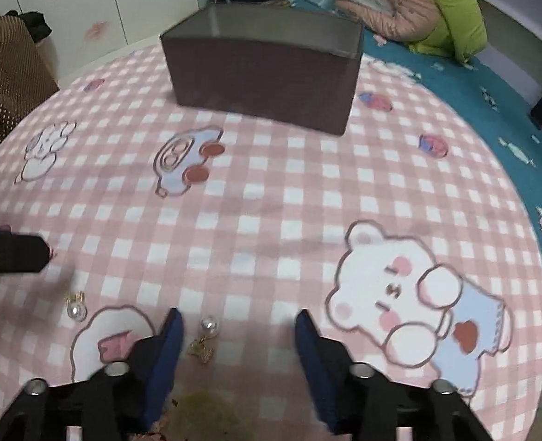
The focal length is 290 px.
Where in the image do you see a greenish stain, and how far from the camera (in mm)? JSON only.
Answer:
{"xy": [220, 425], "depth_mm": 102}

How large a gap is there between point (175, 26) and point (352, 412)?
0.256m

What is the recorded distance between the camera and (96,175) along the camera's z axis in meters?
0.182

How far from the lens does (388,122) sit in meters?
0.218

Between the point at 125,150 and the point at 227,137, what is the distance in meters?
0.080

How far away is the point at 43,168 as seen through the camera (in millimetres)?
188

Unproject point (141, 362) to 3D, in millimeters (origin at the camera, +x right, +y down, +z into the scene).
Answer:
(-39, 44, 74)

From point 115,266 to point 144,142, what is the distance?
0.335 ft

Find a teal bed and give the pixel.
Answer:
[493, 82]

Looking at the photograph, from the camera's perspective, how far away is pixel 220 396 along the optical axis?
112 millimetres

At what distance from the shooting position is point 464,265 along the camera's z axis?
0.152 m

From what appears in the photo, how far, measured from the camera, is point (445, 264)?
0.152m

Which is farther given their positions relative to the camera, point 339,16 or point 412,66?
point 412,66

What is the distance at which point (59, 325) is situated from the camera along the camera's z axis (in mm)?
123

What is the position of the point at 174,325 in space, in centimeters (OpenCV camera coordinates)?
(-3.6, 4.0, 9.8)

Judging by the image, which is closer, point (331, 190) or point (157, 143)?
point (331, 190)

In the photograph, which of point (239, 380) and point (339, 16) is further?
point (339, 16)

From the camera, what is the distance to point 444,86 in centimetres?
81.3

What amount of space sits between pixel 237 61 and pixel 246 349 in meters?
0.177
